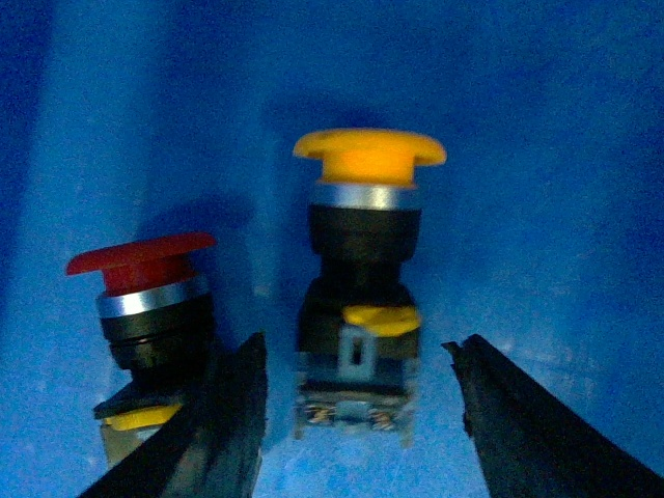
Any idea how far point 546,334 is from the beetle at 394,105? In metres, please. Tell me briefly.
I can't spot any beetle.
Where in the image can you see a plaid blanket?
This image doesn't seem to have a plaid blanket in it.
Range to the yellow button at 358,301? In metres, please. Tell me briefly.
Roughly 0.106 meters.
Can you tell how far point 481,151 is from the camera? In metres, please. Tell me briefly.
That's 0.135 meters.
